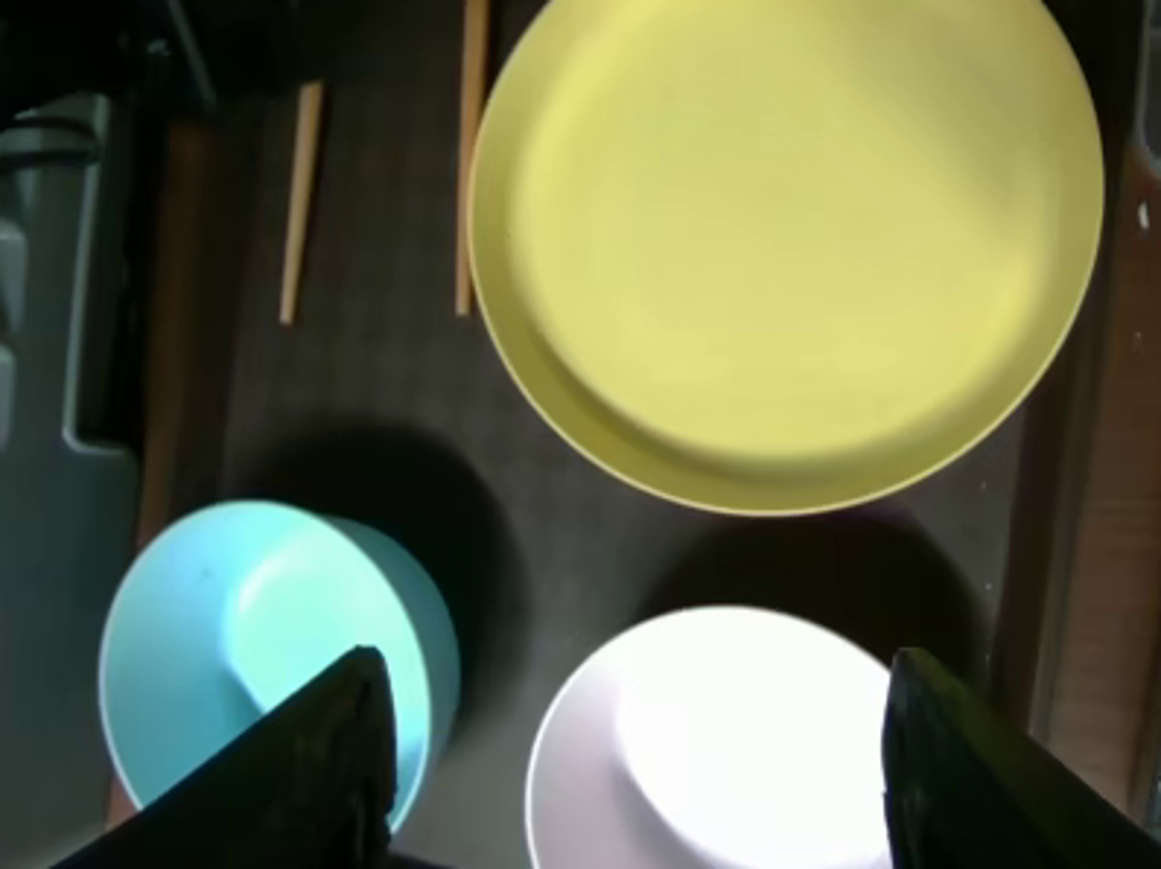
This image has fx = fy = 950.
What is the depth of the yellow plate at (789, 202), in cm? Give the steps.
True size ~ 18.4 cm
Edges: (474, 201), (1101, 201)
Size in the image = 1101 - 474 = 627 px
Distance = focal length * true size / size in the image = 950 * 18.4 / 627 = 27.9 cm
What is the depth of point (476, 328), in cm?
32.0
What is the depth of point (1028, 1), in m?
0.256
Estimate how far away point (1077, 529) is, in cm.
26.9
